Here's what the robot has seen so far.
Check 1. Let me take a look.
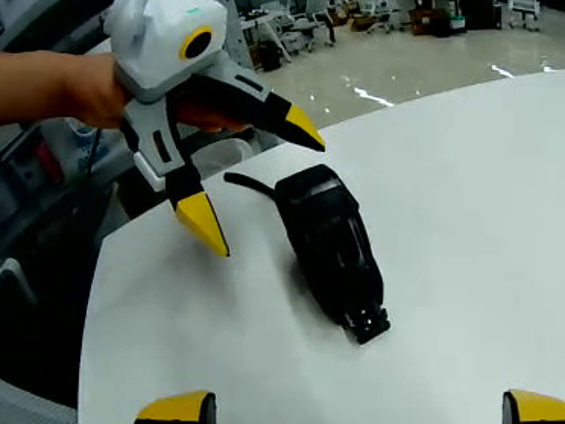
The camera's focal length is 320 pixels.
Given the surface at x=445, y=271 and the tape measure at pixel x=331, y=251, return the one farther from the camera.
The surface at x=445, y=271
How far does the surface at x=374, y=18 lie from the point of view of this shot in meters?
Approximately 4.229 m
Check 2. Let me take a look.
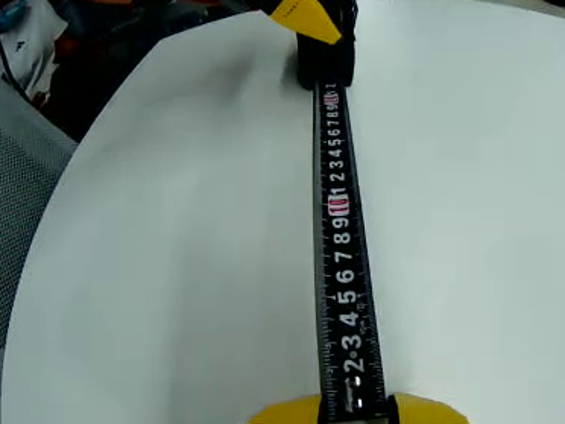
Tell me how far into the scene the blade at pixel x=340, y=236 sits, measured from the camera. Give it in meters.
Approximately 0.148 m
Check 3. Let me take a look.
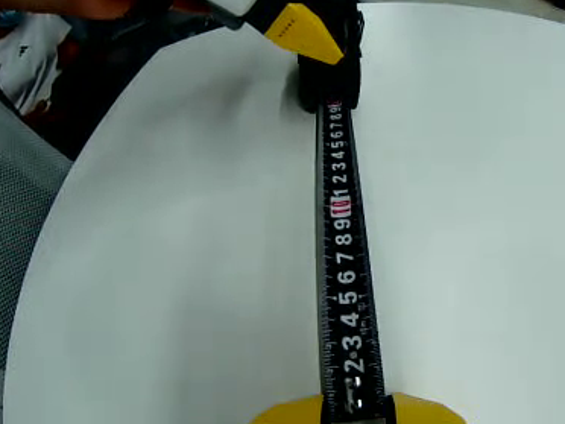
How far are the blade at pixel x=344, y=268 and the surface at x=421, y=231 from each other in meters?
Approximately 0.050 m
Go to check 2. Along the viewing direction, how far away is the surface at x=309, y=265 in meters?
Approximately 0.159 m
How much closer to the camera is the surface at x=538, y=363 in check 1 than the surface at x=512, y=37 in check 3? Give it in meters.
0.147 m
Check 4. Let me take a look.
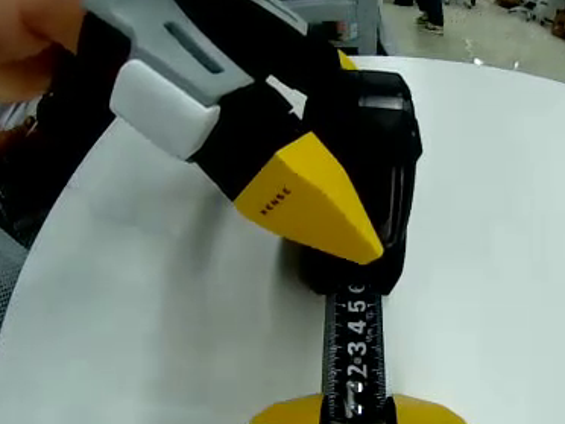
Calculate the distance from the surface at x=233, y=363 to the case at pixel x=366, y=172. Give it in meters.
Approximately 0.103 m
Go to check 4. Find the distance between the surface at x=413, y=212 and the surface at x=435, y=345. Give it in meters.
Approximately 0.080 m
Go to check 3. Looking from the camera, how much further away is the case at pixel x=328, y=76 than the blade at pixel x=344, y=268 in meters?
Approximately 0.068 m
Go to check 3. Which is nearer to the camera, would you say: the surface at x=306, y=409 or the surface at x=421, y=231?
The surface at x=306, y=409
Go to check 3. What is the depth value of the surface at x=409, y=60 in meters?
Approximately 0.262 m
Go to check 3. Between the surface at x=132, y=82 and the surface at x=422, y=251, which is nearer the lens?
The surface at x=422, y=251
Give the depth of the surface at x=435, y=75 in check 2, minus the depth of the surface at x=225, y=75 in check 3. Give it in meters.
-0.078 m
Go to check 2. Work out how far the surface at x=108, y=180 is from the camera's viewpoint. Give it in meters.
Approximately 0.250 m
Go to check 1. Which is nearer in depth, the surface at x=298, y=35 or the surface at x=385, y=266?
The surface at x=385, y=266
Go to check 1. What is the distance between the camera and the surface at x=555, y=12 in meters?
Approximately 3.612 m
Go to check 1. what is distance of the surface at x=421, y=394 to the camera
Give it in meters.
Approximately 0.151 m
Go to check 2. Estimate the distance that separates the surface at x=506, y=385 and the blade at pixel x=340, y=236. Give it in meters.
Approximately 0.104 m
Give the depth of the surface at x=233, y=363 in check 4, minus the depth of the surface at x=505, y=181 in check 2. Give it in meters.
-0.023 m
